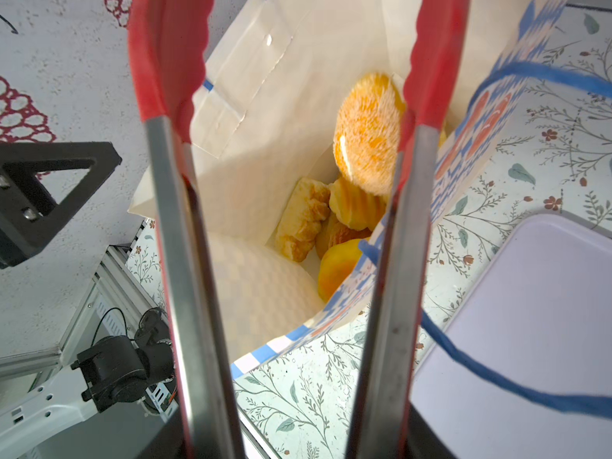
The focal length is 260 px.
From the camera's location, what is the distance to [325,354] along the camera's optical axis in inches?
15.52

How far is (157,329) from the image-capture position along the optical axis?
501 millimetres

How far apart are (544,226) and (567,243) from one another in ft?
0.088

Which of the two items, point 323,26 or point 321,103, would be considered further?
point 321,103

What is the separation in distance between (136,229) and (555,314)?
811 mm

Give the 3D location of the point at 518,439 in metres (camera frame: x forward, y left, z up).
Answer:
(0.299, -0.233, -0.216)

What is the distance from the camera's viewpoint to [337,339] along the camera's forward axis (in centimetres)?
39.2

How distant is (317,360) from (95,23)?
2.042 feet

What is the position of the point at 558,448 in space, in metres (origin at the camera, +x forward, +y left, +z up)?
(0.287, -0.263, -0.215)

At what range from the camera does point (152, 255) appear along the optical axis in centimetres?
56.3

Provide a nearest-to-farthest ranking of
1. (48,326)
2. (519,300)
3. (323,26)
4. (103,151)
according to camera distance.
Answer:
1. (103,151)
2. (323,26)
3. (519,300)
4. (48,326)

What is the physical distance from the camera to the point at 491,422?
1.016 ft

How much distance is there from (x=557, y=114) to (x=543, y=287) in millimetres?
202

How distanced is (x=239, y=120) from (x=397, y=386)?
221 mm

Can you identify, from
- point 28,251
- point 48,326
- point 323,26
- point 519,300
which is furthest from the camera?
point 48,326

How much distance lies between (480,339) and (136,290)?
0.630 meters

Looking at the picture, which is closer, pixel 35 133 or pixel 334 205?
pixel 334 205

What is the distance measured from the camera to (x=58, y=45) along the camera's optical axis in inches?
15.59

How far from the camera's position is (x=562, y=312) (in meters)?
0.301

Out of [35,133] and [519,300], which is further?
[35,133]

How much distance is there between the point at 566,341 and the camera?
0.296 meters

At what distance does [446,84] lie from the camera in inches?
2.77

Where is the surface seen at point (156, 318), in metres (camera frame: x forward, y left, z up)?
(0.514, 0.301, -0.167)
